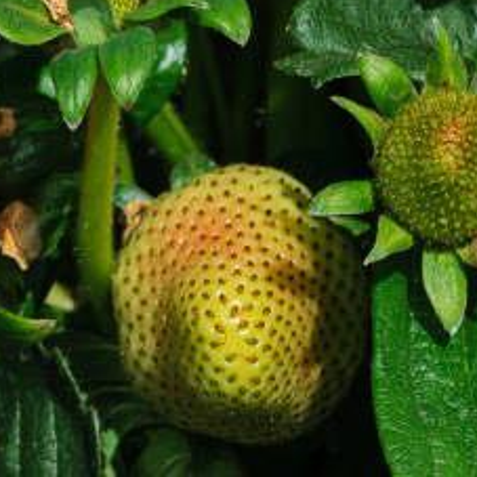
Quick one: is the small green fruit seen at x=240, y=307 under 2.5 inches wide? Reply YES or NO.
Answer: YES.
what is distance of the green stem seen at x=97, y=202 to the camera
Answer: I'd say 11 inches.
